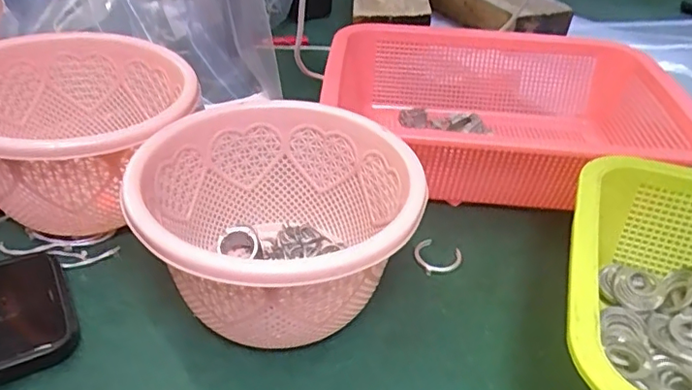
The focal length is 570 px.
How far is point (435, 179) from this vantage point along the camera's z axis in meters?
0.400

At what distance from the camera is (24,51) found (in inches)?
14.48

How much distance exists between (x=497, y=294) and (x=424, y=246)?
2.24 inches

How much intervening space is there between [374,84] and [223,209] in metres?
0.219

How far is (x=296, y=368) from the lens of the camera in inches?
11.93

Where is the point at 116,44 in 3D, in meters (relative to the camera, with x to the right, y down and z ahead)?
(-0.156, -0.103, 0.387)

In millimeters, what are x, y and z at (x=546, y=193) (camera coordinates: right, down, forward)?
(142, -1, 403)

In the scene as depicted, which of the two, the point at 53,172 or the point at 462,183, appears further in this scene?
the point at 462,183

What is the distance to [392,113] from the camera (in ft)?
1.726

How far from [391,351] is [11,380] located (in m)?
0.194

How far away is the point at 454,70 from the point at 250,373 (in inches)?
13.22

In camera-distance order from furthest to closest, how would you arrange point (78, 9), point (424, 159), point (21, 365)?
1. point (78, 9)
2. point (424, 159)
3. point (21, 365)

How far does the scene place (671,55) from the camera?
609 mm

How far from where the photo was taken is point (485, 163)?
38.3cm

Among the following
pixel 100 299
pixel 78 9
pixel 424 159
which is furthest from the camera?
pixel 78 9

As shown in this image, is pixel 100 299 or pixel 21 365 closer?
pixel 21 365

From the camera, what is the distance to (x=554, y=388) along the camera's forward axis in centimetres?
29.7

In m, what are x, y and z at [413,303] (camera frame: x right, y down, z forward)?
(0.041, 0.066, 0.345)

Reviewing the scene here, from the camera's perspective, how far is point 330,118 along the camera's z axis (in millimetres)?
347

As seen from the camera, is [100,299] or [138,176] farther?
[100,299]

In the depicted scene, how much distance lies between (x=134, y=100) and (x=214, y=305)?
20.2 cm

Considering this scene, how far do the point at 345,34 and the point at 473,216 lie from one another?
0.197 meters

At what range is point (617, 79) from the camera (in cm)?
49.5
